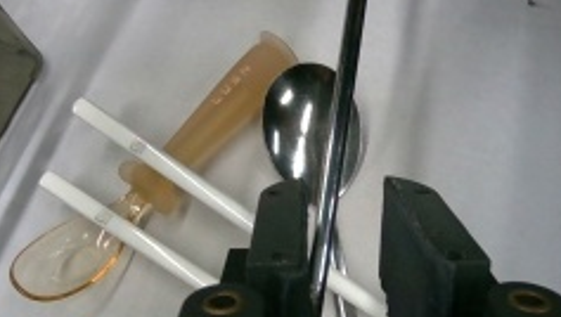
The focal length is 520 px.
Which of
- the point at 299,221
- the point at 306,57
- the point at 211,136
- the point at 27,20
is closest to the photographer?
the point at 299,221

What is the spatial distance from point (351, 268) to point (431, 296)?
101mm

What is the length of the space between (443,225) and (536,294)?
19 millimetres

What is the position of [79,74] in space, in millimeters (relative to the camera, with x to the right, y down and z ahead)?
(-87, -36, 228)

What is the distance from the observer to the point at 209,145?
7.70 inches

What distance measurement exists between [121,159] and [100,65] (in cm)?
4.9

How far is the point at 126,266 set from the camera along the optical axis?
0.19 meters

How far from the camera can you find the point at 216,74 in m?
0.22

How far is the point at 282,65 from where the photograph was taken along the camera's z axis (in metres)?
0.20

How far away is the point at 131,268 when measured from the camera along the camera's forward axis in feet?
0.61

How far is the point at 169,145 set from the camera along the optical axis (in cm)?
19.4

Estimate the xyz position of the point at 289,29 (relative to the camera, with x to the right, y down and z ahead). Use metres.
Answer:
(0.004, -0.055, 0.225)

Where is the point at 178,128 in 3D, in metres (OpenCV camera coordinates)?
(-0.041, -0.012, 0.209)

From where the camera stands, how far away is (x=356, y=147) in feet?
0.62

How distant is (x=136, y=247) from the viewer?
0.17 m

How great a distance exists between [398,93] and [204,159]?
80mm

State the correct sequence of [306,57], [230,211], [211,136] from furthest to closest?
[306,57] > [211,136] > [230,211]

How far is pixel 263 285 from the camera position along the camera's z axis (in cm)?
7.5

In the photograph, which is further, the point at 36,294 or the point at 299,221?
the point at 36,294

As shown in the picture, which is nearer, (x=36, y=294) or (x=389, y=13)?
(x=36, y=294)

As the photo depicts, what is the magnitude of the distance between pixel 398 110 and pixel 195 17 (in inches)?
3.96

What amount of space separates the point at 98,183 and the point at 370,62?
11.9 cm

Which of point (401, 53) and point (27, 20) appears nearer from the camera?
point (401, 53)
